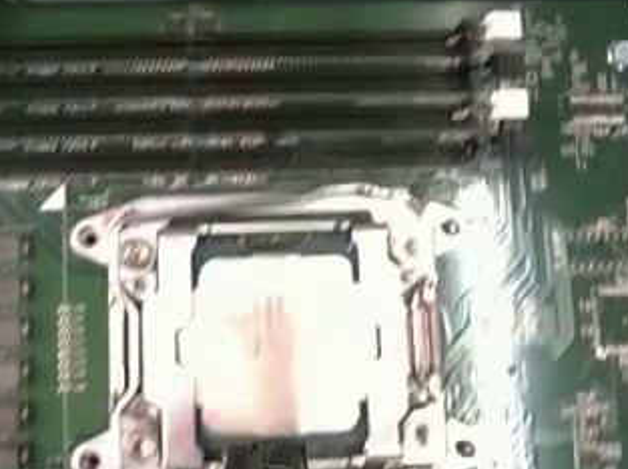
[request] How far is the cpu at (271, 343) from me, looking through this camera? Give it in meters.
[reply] 0.201 m
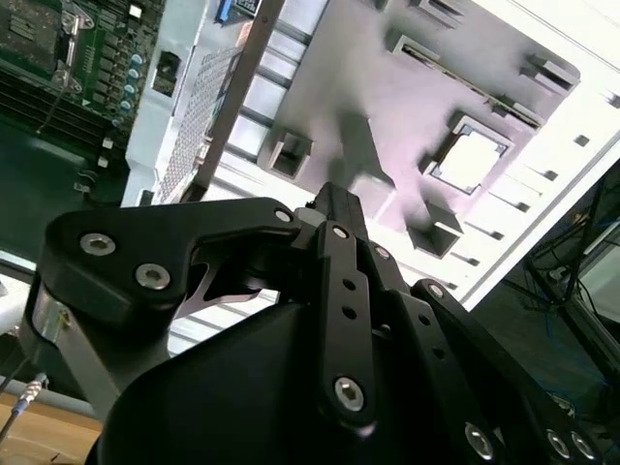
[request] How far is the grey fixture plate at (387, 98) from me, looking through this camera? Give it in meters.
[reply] 0.338 m
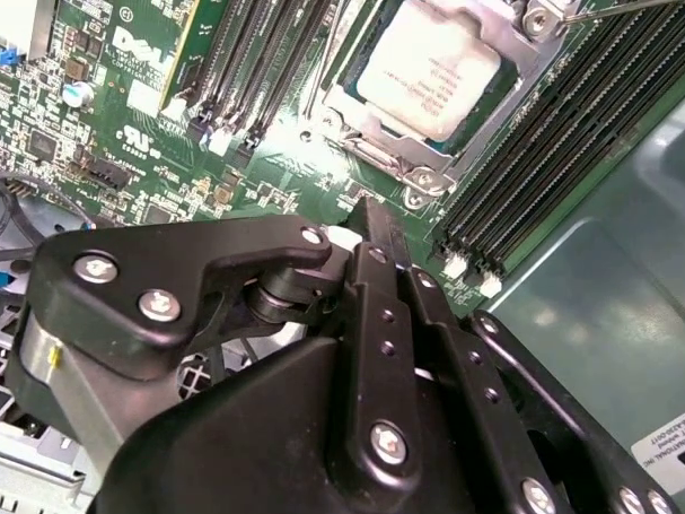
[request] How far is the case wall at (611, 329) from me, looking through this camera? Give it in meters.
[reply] 0.158 m
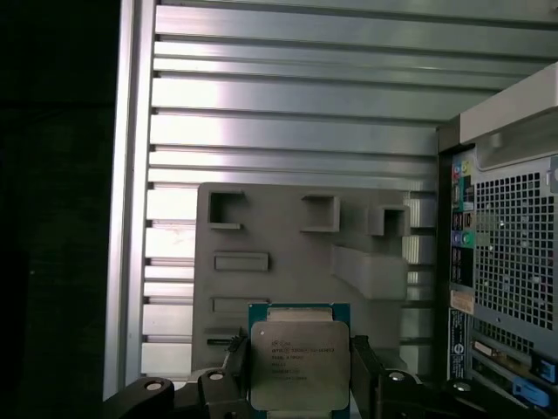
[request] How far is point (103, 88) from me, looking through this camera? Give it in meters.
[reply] 1.171 m
